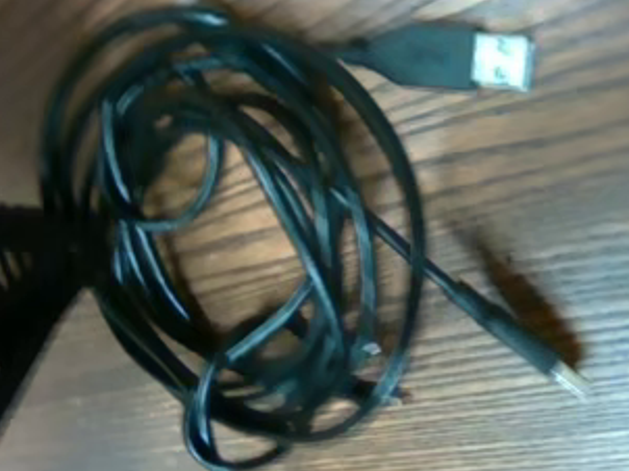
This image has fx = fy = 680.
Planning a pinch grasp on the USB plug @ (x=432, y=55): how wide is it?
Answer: 1.5 centimeters
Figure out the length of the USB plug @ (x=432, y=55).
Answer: 5.2 centimeters
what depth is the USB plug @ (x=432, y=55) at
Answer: 17.3 centimeters
